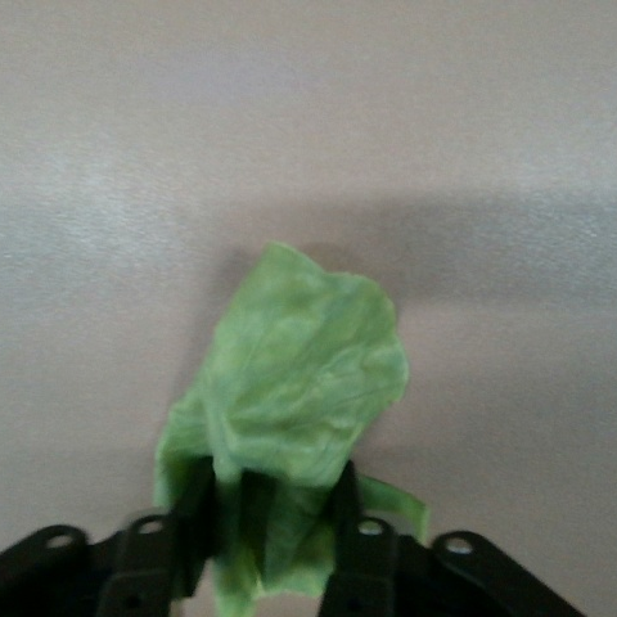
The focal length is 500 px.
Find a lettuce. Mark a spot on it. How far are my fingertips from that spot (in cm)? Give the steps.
Where the fingertips would meet: pixel (274, 502), depth ≈ 16.4 cm
Lettuce: pixel (306, 360), depth ≈ 12.6 cm
Forward = object depth - fingertip depth = 12.6 - 16.4 = -3.8 cm
Right of the fingertips ≈ 1.0 cm
Down from the fingertips ≈ -5.1 cm
Straight-line distance = sqrt(forward^2 + right^2 + down^2) = sqrt((-3.8)^2 + 1.0^2 + (-5.1)^2) = 6.4 cm
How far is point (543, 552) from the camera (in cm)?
16.0
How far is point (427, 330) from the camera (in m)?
0.149
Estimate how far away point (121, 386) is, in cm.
15.2
